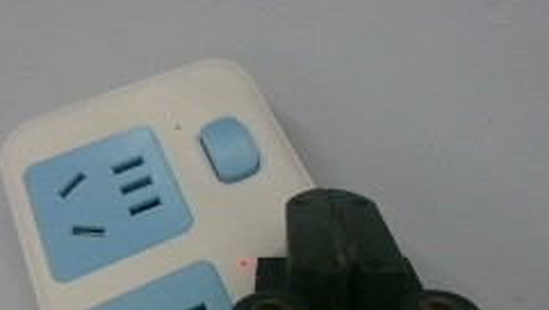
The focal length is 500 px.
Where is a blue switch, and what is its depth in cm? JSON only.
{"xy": [231, 149], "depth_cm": 12.7}
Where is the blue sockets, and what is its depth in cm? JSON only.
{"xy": [105, 201], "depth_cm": 12.1}
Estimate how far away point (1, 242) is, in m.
0.146
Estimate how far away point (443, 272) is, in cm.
14.6
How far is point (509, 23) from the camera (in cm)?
19.3
